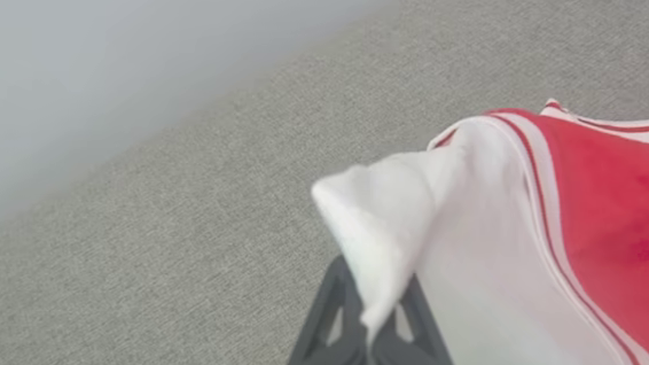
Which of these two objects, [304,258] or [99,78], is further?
[99,78]

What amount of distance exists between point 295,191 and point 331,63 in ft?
0.378

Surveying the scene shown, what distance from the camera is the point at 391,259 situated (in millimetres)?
90

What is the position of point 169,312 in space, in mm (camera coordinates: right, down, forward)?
(-75, 63, 278)

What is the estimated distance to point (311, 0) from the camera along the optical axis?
57.1cm

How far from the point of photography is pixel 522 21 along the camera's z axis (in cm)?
35.3

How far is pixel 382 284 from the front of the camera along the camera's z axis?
0.087 m

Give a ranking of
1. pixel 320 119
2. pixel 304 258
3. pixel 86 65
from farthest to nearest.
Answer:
1. pixel 86 65
2. pixel 320 119
3. pixel 304 258

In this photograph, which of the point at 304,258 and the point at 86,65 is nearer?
the point at 304,258

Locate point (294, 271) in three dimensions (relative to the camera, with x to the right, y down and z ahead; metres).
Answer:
(-0.015, 0.043, 0.272)

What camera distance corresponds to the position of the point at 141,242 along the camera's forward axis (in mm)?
314

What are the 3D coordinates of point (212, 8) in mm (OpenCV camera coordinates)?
(-98, -154, 530)

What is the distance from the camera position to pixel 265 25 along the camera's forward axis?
565 millimetres

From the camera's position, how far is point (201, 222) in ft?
1.021

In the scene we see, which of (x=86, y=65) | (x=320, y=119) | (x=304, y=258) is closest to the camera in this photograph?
(x=304, y=258)

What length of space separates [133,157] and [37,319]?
11.9cm

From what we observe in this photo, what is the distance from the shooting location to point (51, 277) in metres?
0.317

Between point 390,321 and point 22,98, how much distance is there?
498 mm

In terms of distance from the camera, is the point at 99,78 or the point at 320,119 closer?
the point at 320,119

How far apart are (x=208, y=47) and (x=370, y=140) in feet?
0.947

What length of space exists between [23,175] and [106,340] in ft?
1.052

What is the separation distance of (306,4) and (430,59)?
0.254 meters

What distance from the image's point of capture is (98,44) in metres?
0.502
